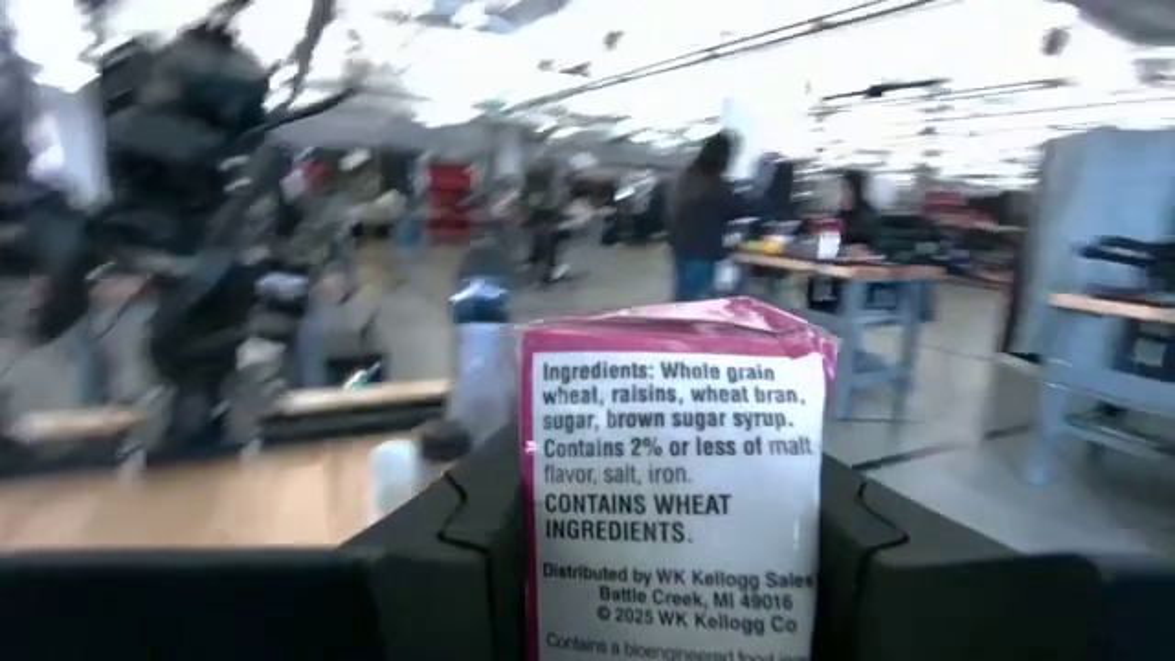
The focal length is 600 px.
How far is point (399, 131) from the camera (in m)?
5.09
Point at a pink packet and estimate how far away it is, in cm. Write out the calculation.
Location: (674, 392)
Endpoints: (524, 479), (817, 479)
Size in pixels = 817 - 524 = 293 px
Actual size ≈ 3.6 cm
Depth = focal length * actual size / size in pixels = 600 * 3.6 / 293 = 7.4 cm
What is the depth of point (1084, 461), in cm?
282.5
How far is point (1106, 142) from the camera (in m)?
3.39
